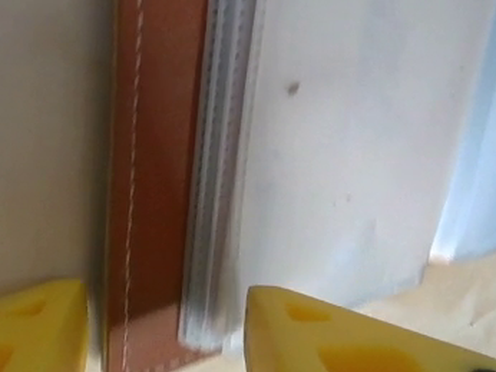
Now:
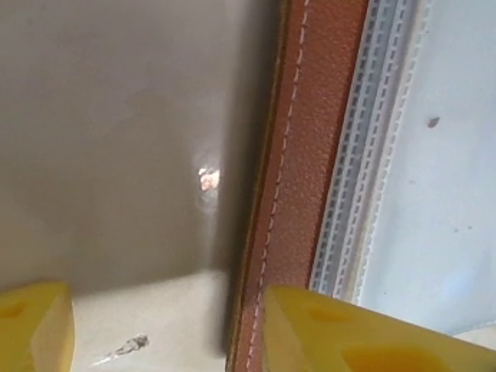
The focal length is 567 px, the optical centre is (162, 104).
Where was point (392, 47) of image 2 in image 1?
[240, 7]
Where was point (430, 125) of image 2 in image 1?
[290, 91]
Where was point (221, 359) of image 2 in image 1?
[97, 359]
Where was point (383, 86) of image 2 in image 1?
[235, 51]
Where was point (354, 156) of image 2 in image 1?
[214, 129]
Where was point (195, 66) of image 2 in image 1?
[24, 36]
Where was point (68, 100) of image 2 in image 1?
out of view
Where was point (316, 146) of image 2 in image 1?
[171, 119]
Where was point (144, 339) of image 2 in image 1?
hidden
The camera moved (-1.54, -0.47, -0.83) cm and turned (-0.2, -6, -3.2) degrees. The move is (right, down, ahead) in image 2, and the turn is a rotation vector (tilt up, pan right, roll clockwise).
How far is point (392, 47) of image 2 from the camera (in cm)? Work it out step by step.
Same point in image 1: (240, 7)
Lens distortion: small
Without the rotation = (240, 7) rotated by (0.2, 6, 3.2) degrees = (307, 9)
Parallax in x = 307 - 392 = -85 px
Pixels from centre = 307 - 162 = 145 px
Depth = (focal length * move right - pixels from centre * move ahead) / parallax = (567 * (-1.54) - 145 * (-0.83)) / (-85) = (-873.18 - (-120.35)) / (-85) = -752.83 / (-85) = 8.9 cm
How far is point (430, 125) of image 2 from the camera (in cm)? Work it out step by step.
Same point in image 1: (290, 91)
Lens distortion: small
Without the rotation = (290, 91) rotated by (0.2, 6, 3.2) degrees = (355, 98)
Parallax in x = 355 - 430 = -75 px
Pixels from centre = 355 - 162 = 193 px
Depth = (focal length * move right - pixels from centre * move ahead) / parallax = (567 * (-1.54) - 193 * (-0.83)) / (-75) = (-873.18 - (-160.19)) / (-75) = -712.99 / (-75) = 9.5 cm
